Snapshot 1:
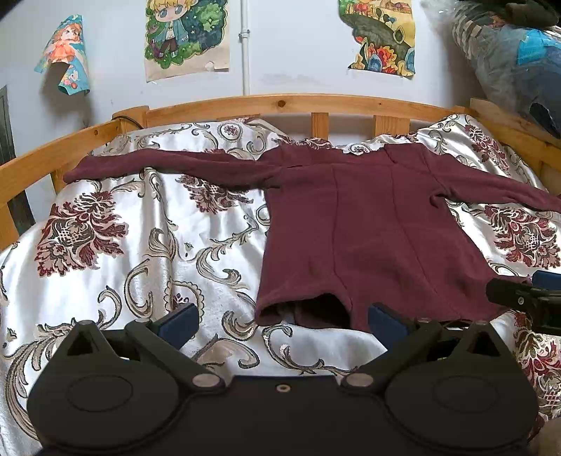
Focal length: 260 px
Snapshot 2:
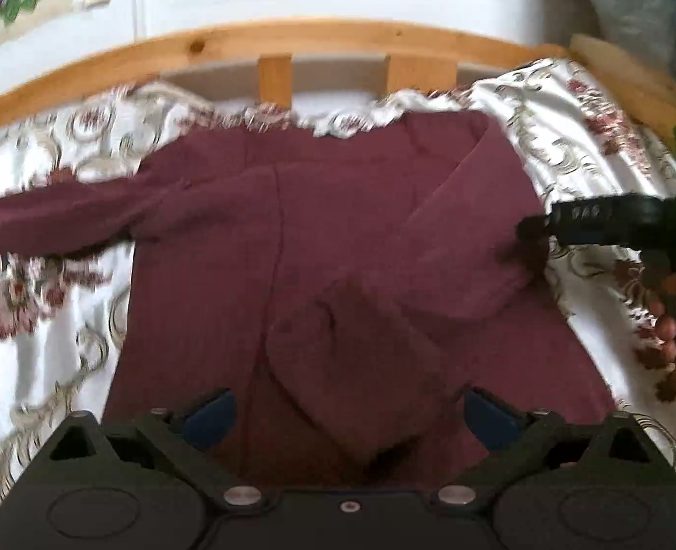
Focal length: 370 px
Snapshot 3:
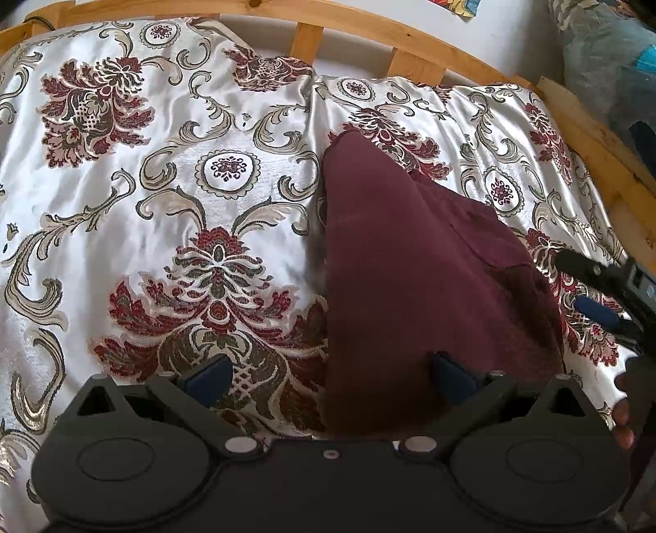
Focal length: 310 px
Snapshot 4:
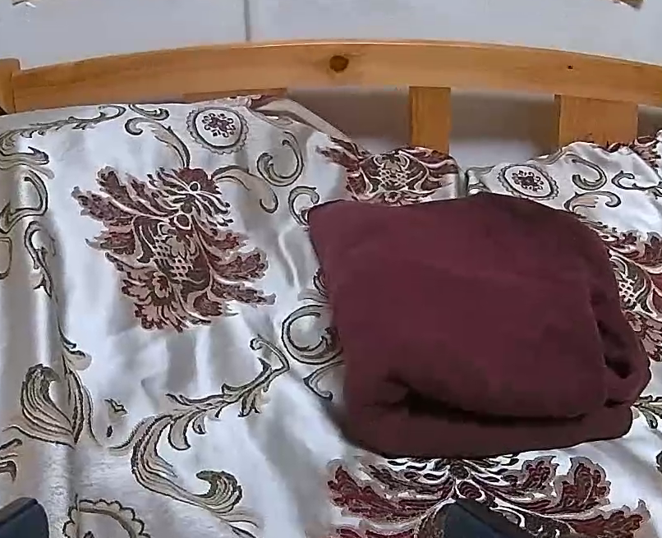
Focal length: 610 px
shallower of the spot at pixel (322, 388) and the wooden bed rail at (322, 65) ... spot at pixel (322, 388)
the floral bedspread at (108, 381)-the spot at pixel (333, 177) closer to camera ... floral bedspread at (108, 381)
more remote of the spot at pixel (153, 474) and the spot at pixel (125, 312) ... spot at pixel (125, 312)
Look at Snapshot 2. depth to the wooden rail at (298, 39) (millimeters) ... 428
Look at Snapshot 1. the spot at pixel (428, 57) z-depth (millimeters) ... 613
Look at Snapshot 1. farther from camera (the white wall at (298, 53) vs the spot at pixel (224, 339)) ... white wall at (298, 53)
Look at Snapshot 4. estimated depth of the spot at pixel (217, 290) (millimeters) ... 469
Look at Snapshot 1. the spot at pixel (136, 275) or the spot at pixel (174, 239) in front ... spot at pixel (136, 275)
